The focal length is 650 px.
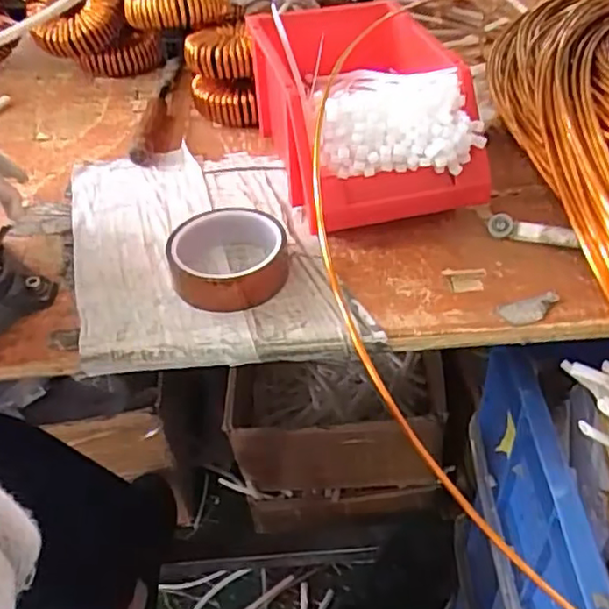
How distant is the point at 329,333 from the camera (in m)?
0.469

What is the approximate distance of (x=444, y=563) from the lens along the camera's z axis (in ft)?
3.202

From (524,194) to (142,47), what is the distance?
1.661 feet

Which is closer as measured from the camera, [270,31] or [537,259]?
[537,259]

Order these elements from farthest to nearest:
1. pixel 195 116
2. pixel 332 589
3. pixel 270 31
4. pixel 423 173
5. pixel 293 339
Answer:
pixel 332 589
pixel 195 116
pixel 270 31
pixel 423 173
pixel 293 339

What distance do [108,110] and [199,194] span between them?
8.70 inches

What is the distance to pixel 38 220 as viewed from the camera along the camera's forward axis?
594 millimetres

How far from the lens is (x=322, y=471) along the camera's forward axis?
99.2cm

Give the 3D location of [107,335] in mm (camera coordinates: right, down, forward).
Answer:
(-145, 23, 484)

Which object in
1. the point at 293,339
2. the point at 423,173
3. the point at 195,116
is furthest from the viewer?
the point at 195,116

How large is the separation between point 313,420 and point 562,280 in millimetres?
572

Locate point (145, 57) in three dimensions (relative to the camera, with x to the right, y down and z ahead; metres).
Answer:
(-0.199, -0.308, 0.821)

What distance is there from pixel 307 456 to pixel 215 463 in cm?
37.7

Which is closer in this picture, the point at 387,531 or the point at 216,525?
the point at 387,531

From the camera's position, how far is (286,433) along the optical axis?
930 millimetres

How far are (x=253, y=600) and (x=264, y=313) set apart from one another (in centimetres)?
77.7

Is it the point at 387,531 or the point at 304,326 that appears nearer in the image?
the point at 304,326

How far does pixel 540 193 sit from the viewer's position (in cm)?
59.9

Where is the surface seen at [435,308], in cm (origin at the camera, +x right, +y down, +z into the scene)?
(9.8, 0.3, 48.4)

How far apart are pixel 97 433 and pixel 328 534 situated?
1.275ft

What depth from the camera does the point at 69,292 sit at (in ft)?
1.708

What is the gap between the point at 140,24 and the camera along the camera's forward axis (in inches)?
29.03

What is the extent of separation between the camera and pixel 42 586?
699mm
